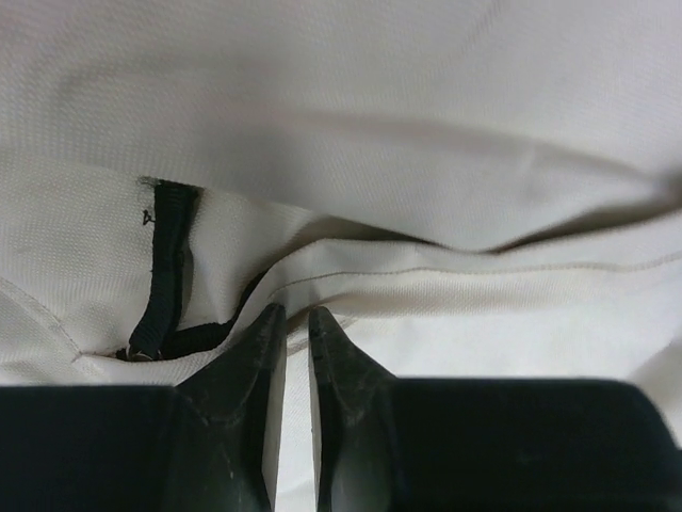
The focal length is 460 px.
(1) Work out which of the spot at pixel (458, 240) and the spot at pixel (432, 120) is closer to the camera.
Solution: the spot at pixel (432, 120)
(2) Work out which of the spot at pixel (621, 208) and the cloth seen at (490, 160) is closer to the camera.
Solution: the cloth seen at (490, 160)
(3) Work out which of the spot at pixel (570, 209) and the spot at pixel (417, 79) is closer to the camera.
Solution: the spot at pixel (417, 79)
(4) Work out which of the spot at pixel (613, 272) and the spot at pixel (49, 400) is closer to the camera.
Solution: the spot at pixel (49, 400)
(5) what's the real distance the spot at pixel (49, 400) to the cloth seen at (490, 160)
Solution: around 13.8 centimetres
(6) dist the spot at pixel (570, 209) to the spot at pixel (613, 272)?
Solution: around 4.1 centimetres
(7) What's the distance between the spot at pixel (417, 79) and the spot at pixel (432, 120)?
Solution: around 1.4 centimetres
